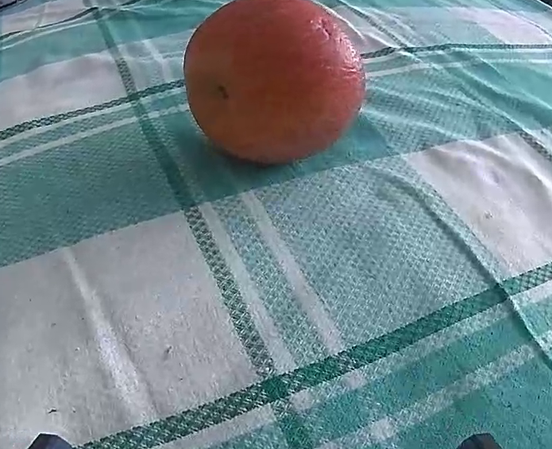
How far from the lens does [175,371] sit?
130mm

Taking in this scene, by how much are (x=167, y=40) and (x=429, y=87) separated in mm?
164

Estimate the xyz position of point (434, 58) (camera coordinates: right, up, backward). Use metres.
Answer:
(0.100, 0.108, -0.289)

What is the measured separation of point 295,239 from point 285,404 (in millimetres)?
63

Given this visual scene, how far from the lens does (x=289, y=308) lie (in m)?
0.147

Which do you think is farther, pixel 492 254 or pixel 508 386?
pixel 492 254

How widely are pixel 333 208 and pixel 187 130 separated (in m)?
0.080

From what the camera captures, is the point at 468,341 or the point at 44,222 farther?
the point at 44,222

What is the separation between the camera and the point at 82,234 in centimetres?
16.9

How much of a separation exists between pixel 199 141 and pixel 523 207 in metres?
0.141

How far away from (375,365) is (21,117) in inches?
8.47

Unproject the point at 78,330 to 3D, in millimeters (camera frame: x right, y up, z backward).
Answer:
(-60, -31, -138)

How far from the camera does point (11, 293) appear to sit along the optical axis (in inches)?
5.82

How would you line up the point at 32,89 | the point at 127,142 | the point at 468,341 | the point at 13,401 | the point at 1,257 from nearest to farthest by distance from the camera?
1. the point at 13,401
2. the point at 468,341
3. the point at 1,257
4. the point at 127,142
5. the point at 32,89

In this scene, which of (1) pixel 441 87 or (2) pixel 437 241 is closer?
(2) pixel 437 241

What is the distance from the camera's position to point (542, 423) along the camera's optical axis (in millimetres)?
118

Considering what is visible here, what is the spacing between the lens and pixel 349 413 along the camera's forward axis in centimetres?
12.2

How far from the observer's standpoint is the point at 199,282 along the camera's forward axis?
15.4 cm

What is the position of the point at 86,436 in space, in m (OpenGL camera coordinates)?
(-0.051, -0.055, -0.113)

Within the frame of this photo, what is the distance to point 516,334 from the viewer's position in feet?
0.462

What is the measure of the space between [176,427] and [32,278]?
0.077 meters

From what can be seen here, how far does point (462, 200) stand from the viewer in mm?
188

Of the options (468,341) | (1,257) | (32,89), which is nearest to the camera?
(468,341)
